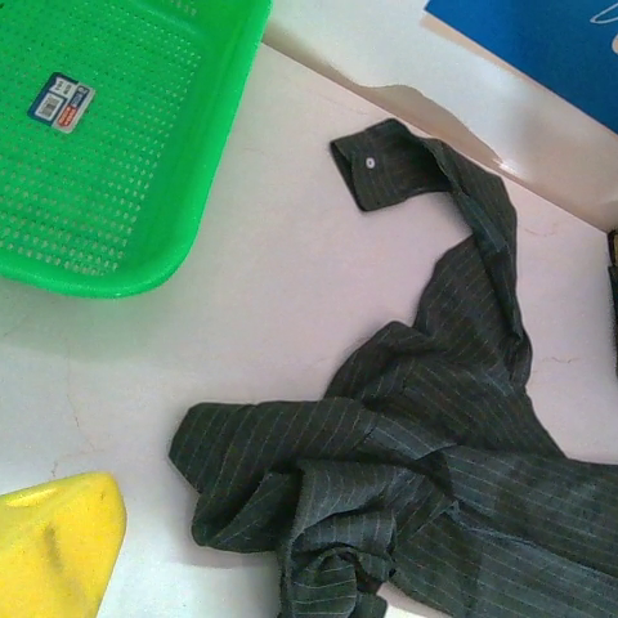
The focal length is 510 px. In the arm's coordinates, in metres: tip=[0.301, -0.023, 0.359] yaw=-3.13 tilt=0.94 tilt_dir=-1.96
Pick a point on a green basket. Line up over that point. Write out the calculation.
Green basket: at (89, 211)
Spot straight below the gripper: (164, 511)
Error right in the image: about -0.091 m
Error up in the image: about 0.232 m
Image right, in the arm's axes = (cos(yaw), sin(yaw)) = (cos(-3.13), sin(-3.13)) = (-1.000, -0.012)
Image up, in the arm's axes = (-sin(yaw), cos(yaw)) = (0.012, -1.000)
Move = error right * image right + error up * image up = -0.091 * (-1.000, -0.012) + 0.232 * (0.012, -1.000) = (0.094, -0.231) m
Target = tip + move = (0.301, -0.023) + (0.094, -0.231) = (0.395, -0.254) m
Length of the move = sqrt(0.094^2 + (-0.231)^2) = 0.249 m
Lined up already (within 0.02 m)? 0.249 >= 0.02, so no
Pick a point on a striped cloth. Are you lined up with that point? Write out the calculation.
Striped cloth: at (421, 479)
Spot straight below the gripper: (164, 511)
Error right in the image: about 0.209 m
Error up in the image: about 0.026 m
Image right, in the arm's axes = (cos(yaw), sin(yaw)) = (cos(-3.13), sin(-3.13)) = (-1.000, -0.012)
Image up, in the arm's axes = (-sin(yaw), cos(yaw)) = (0.012, -1.000)
Move = error right * image right + error up * image up = 0.209 * (-1.000, -0.012) + 0.026 * (0.012, -1.000) = (-0.209, -0.029) m
Target = tip + move = (0.301, -0.023) + (-0.209, -0.029) = (0.092, -0.052) m
Length of the move = sqrt((-0.209)^2 + (-0.029)^2) = 0.211 m
Lined up (within 0.02 m)? 0.211 >= 0.02, so no
